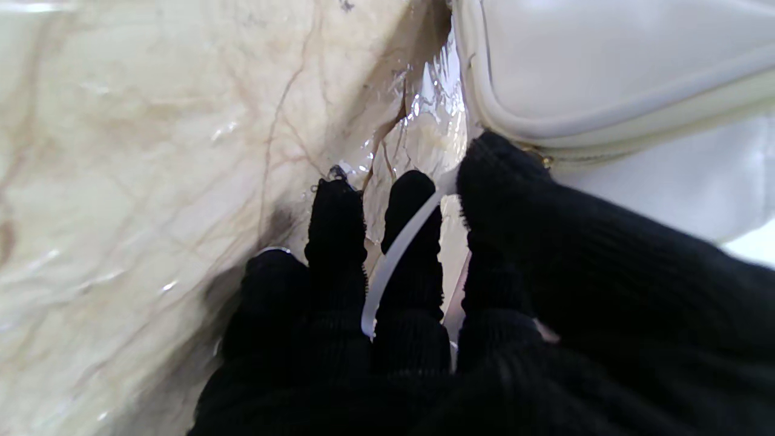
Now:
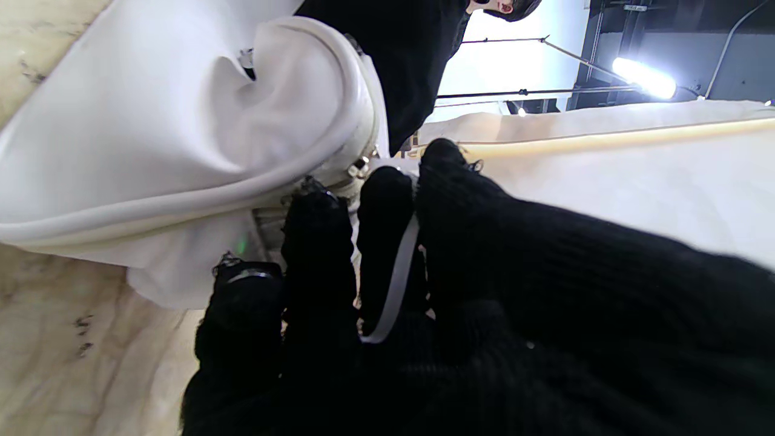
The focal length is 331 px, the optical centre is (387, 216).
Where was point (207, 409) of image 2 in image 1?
on the gripper
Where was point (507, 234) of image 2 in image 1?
on the gripper
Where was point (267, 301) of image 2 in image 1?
on the gripper
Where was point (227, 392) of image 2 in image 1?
on the gripper
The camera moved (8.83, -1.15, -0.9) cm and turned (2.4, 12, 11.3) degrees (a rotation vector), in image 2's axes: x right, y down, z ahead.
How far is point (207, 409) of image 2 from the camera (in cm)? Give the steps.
In image 1: it moves with the camera, so can't triangulate
Depth ≈ 7.8 cm
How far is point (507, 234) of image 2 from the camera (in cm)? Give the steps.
In image 1: it moves with the camera, so can't triangulate
Depth ≈ 6.4 cm
